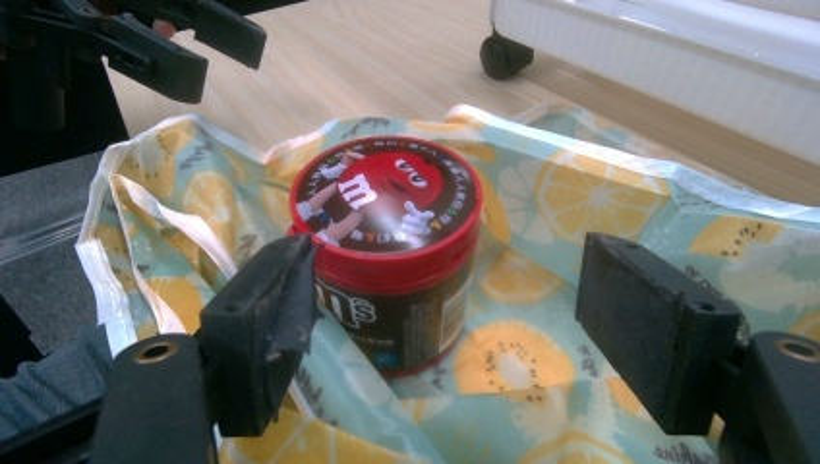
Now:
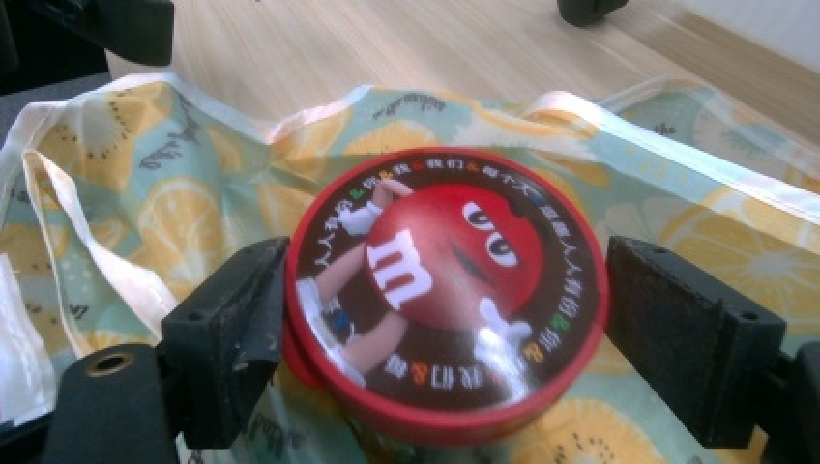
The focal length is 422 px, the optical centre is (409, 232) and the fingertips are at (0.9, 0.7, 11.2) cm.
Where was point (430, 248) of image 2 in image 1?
[375, 180]
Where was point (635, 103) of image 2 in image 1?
[531, 122]
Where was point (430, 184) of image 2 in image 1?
[375, 153]
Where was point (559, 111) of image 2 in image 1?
[461, 114]
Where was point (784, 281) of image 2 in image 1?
[610, 206]
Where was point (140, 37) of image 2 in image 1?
[184, 82]
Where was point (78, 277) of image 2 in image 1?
[142, 250]
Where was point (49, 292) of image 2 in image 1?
[125, 263]
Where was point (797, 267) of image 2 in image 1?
[613, 194]
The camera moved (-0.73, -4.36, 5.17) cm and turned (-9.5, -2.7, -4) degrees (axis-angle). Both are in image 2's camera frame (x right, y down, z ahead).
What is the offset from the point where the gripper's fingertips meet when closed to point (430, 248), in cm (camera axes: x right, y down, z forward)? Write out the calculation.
Match in image 1: (375, 180)
Lens distortion: small
With the camera's turn undone = (375, 180) rotated by (9.5, 2.7, 4) degrees = (400, 105)
Parallax in y = 105 - 248 = -143 px
Pixels from centre = 105 - 232 = -127 px
Depth = (focal length * move down - pixels from centre * move ahead) / parallax = (422 * (-4.36) - (-127) * 5.17) / (-143) = (-1839.92 - (-656.59)) / (-143) = -1183.33 / (-143) = 8.3 cm
Right of the camera = (x - centre x) * depth / focal length = (430 - 409) * 8.3 / 422 = 0.4 cm
Down from the camera = (y - centre y) * depth / focal length = (248 - 232) * 8.3 / 422 = 0.3 cm
From the fingertips = (right, down, depth) - fingertips = (0.4, 0.3, 8.3) - (0.9, 0.7, 11.2) = (-0.5, -0.4, -2.9) cm
Would closing now pinch that exact spot? maybe
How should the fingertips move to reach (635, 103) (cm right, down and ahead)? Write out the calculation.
Match in image 1: (531, 122)
Lens distortion: small
With the camera's turn undone = (531, 122) rotated by (9.5, 2.7, 4) degrees = (571, 51)
Parallax in x = 571 - 635 = -64 px
Pixels from centre = 571 - 409 = 162 px
Depth = (focal length * move right - pixels from centre * move ahead) / parallax = (422 * (-0.73) - 162 * 5.17) / (-64) = (-308.06 - 837.54) / (-64) = -1145.6 / (-64) = 17.9 cm
Right of the camera = (x - centre x) * depth / focal length = (635 - 409) * 17.9 / 422 = 9.6 cm
Down from the camera = (y - centre y) * depth / focal length = (103 - 232) * 17.9 / 422 = -5.5 cm
From the fingertips = (right, down, depth) - fingertips = (9.6, -5.5, 17.9) - (0.9, 0.7, 11.2) = (8.7, -6.2, 6.7) cm
Would closing now pinch that exact spot? no
